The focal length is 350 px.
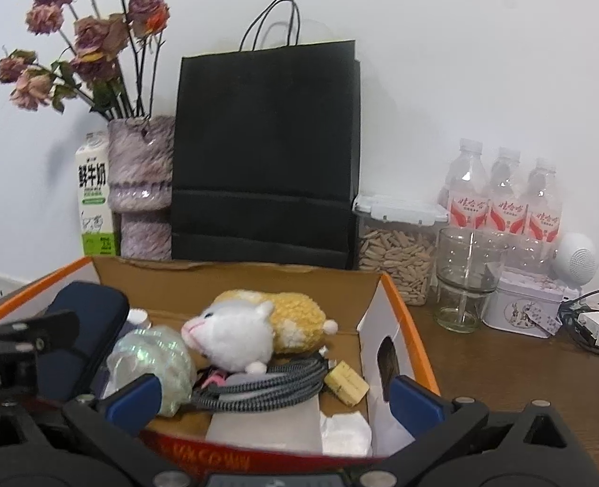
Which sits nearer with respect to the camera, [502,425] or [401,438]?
[502,425]

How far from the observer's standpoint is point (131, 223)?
51.1cm

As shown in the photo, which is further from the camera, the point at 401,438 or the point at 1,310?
the point at 1,310

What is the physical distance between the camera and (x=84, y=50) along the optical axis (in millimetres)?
351

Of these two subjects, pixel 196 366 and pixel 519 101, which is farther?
pixel 519 101

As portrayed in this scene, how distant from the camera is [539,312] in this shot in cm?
35.7

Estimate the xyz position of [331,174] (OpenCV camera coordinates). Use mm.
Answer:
(38, -83, 414)

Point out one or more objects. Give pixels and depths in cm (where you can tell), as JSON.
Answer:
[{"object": "braided cable", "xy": [262, 386]}, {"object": "box", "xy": [411, 326], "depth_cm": 23.0}]

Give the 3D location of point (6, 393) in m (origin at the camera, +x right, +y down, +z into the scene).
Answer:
(-0.100, 0.047, 0.080)

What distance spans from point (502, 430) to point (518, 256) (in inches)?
17.13

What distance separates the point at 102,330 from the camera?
0.746ft

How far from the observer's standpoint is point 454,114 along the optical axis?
0.46m

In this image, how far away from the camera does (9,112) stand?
68.2cm

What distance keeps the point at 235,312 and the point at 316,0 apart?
50.1cm

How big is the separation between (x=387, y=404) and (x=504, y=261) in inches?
10.94

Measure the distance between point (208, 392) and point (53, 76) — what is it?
1.782 feet

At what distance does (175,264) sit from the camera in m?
0.35

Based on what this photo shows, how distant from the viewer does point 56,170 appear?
2.214 ft
